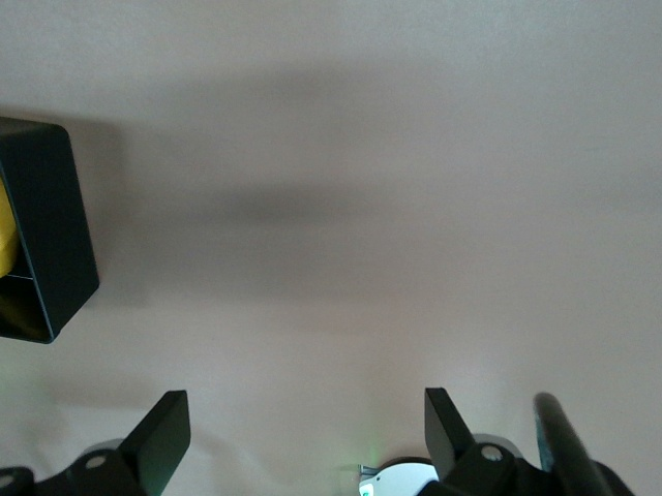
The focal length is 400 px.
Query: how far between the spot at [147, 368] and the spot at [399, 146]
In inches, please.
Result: 19.5 inches
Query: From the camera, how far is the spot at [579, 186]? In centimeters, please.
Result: 40.0 centimeters
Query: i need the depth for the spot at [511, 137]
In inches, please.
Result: 15.2 inches
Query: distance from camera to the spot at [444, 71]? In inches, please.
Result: 14.5 inches
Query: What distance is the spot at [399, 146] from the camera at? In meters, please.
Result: 0.405 meters
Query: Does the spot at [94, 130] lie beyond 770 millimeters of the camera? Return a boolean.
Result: False
